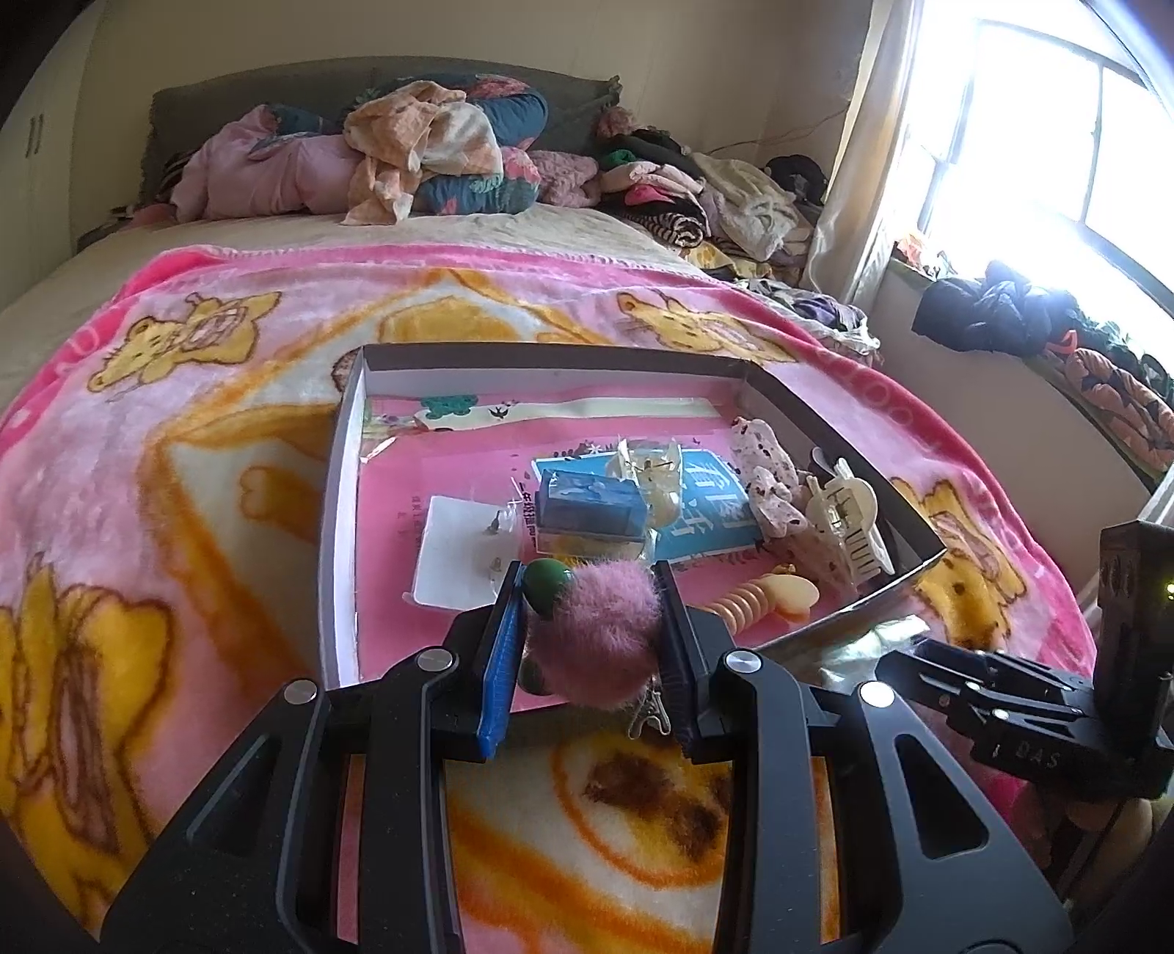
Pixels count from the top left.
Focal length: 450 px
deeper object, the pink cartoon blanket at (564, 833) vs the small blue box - the small blue box
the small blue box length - 43 millimeters
